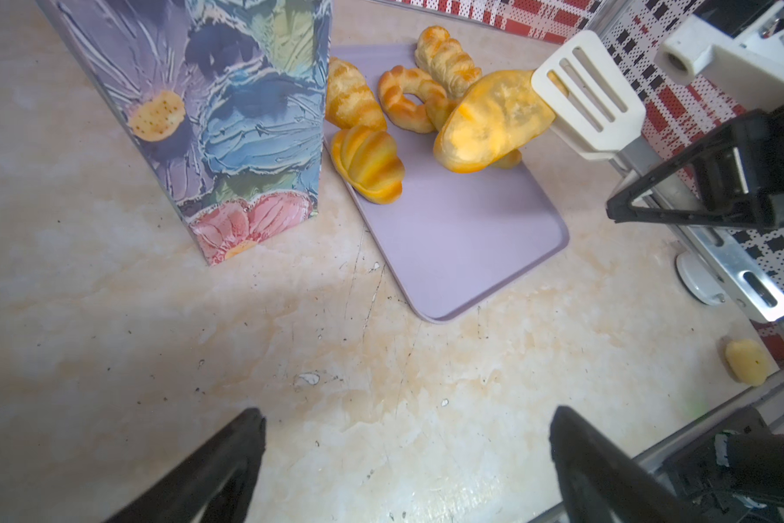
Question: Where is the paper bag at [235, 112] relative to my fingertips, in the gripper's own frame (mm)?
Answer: 90 millimeters left, then 82 millimeters up, then 113 millimeters forward.

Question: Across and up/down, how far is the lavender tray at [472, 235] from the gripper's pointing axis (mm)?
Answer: 86 millimeters right, then 53 millimeters down.

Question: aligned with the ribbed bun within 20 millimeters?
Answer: No.

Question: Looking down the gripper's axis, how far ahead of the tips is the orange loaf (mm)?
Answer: 178 millimeters.

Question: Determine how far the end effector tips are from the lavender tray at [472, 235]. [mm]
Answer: 295 millimeters.

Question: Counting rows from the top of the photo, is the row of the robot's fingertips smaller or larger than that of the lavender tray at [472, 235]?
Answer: Larger.

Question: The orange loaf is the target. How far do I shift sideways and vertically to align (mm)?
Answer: 66 millimeters right, then 73 millimeters up.

